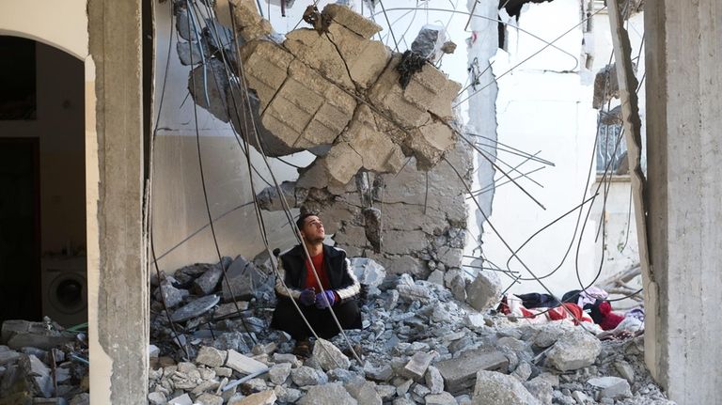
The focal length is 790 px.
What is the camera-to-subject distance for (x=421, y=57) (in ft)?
18.6

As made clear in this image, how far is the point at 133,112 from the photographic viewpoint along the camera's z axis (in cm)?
427

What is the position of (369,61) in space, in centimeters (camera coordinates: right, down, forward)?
(6, -102, 571)

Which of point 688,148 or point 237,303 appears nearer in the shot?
point 688,148

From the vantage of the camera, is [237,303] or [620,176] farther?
[620,176]

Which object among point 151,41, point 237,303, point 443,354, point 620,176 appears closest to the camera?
point 151,41

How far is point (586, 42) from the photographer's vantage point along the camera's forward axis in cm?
1207

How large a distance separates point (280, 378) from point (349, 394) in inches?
19.3

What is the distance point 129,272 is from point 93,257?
21cm

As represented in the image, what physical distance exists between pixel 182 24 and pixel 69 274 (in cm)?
326

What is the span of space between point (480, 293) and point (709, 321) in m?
2.93

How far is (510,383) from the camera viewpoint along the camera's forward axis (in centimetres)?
450

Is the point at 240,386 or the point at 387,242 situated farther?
the point at 387,242

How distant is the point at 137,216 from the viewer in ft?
14.1

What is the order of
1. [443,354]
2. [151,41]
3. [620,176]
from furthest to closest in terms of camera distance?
[620,176] > [443,354] > [151,41]

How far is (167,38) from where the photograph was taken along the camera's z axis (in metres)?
8.01

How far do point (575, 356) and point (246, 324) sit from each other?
285 centimetres

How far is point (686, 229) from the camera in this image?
4.69 meters

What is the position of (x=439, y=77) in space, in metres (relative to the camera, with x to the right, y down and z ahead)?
(0.57, -0.91, 5.71)

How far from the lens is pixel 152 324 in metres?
6.51

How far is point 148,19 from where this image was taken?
185 inches

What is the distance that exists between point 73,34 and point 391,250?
4522 mm

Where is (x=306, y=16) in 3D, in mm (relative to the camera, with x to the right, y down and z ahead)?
(-395, -1336, 5652)
